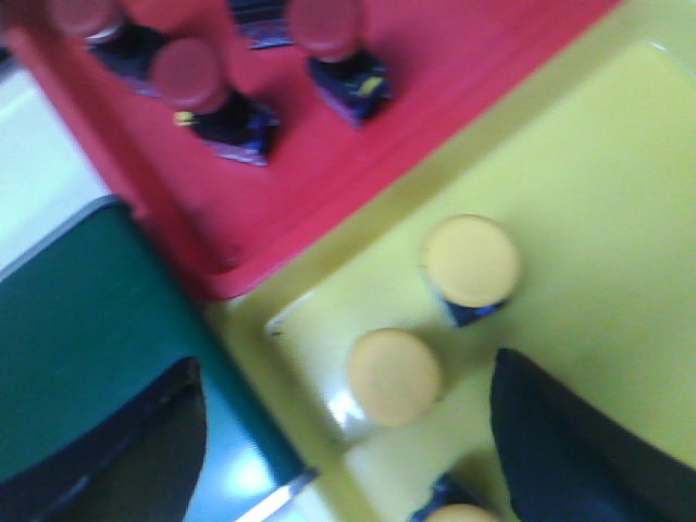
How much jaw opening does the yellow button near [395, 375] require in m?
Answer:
0.035
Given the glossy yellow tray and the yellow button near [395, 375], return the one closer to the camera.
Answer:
yellow button
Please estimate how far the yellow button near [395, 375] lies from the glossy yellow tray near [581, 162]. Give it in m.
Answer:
0.167
